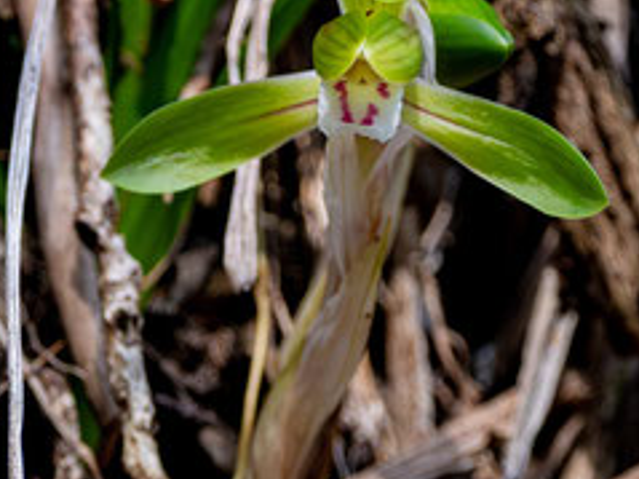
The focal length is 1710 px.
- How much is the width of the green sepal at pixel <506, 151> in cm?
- 1.0 cm.
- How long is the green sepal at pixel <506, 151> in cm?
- 2.9 cm.
